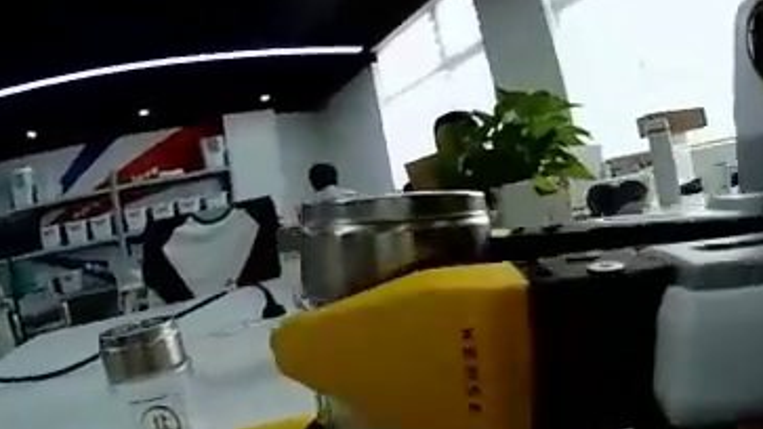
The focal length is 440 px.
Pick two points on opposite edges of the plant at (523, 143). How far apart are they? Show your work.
Physical size ≈ 31.9 cm
Opposite edges: (455, 143), (581, 143)
Size in the image = 581 - 455 = 126 px
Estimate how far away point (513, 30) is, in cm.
288.0
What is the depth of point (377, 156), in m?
4.80
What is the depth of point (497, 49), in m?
3.06
